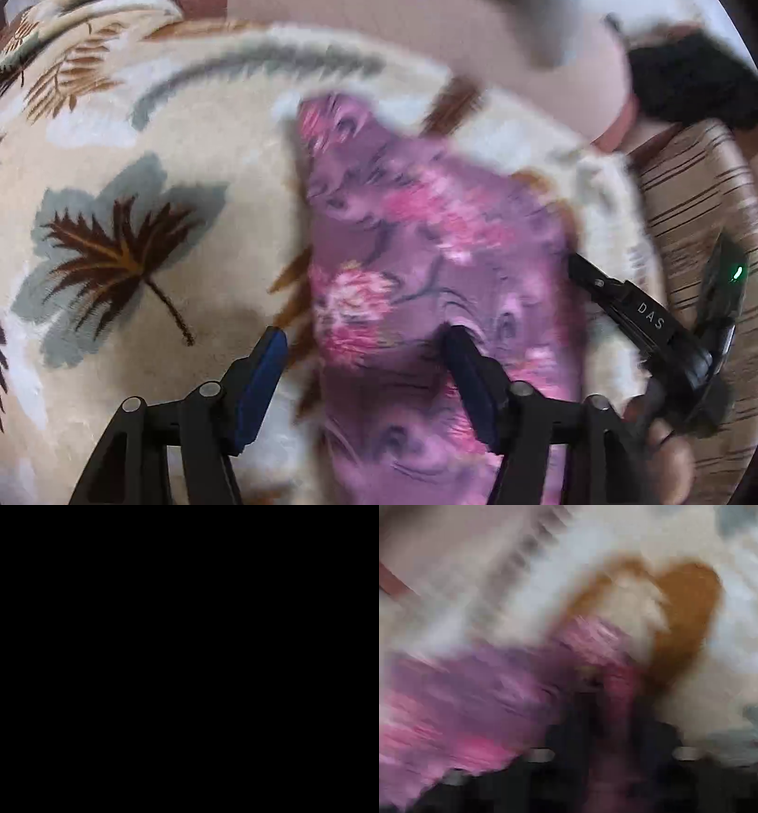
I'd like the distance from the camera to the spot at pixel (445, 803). 6.8cm.
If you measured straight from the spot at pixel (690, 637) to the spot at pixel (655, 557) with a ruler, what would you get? 6.9cm.
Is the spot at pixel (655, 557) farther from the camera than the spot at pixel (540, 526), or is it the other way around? The spot at pixel (540, 526).
